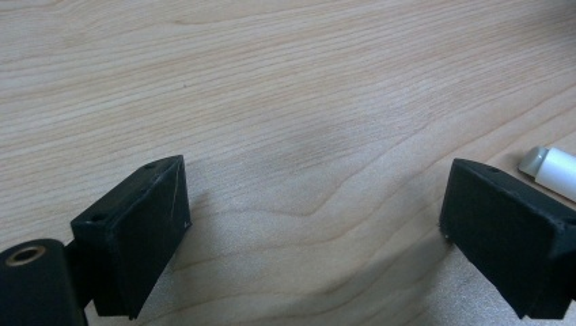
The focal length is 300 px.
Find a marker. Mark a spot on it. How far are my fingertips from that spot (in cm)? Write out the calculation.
Where the fingertips would meet: at (314, 180), depth ≈ 11.2 cm
Marker: at (552, 166), depth ≈ 9.6 cm
Ahead = object depth - fingertip depth = 9.6 - 11.2 = -1.6 cm
Right of the fingertips ≈ 7.6 cm
Down from the fingertips ≈ -0.5 cm
Straight-line distance = √(ahead² + right² + down²) = √((-1.6)² + 7.6² + (-0.5)²) = 7.8 cm
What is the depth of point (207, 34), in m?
0.136
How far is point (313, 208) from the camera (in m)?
0.100
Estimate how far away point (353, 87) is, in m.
0.123
